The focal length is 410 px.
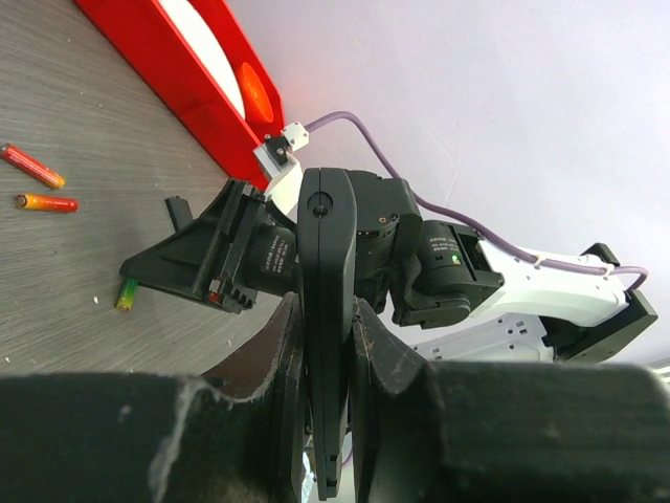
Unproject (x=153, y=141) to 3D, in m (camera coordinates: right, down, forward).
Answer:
(-0.209, -0.128, 0.467)

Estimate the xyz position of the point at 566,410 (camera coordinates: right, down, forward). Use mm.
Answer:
(19, 13, 33)

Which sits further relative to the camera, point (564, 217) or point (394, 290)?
point (564, 217)

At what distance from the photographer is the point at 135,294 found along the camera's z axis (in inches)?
13.88

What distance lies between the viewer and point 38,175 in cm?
29.3

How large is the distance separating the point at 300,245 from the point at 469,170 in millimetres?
772

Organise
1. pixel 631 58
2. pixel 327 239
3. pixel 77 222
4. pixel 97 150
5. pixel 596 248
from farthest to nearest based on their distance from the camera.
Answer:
pixel 631 58 > pixel 596 248 > pixel 97 150 > pixel 77 222 > pixel 327 239

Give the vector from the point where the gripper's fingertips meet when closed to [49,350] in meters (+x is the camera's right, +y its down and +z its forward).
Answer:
(-0.181, 0.044, 0.112)

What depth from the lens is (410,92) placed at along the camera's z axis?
794 mm

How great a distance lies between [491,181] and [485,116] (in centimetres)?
12.3

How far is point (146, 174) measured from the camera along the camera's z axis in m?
0.431

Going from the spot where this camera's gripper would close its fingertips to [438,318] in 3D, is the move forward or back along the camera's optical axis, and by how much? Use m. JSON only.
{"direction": "forward", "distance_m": 0.168}

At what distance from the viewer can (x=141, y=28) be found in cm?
43.4

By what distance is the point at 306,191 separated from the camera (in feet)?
0.311

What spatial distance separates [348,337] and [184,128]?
0.528 meters

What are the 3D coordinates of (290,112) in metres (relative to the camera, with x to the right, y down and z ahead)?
(-0.093, -0.288, 0.839)

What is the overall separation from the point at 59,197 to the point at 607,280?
48.7 centimetres

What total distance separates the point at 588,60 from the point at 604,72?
3.6 centimetres

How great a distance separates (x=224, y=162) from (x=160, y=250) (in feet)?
1.026

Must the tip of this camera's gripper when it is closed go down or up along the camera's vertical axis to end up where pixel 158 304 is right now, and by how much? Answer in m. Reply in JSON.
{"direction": "down", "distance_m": 0.029}

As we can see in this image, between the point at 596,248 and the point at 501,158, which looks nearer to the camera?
the point at 596,248

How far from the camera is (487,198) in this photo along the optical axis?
79.8cm

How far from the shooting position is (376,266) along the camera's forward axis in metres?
0.296

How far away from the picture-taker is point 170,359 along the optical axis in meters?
0.367

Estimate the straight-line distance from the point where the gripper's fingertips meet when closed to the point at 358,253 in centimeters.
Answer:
12.3

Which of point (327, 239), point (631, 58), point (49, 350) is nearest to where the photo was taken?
point (327, 239)
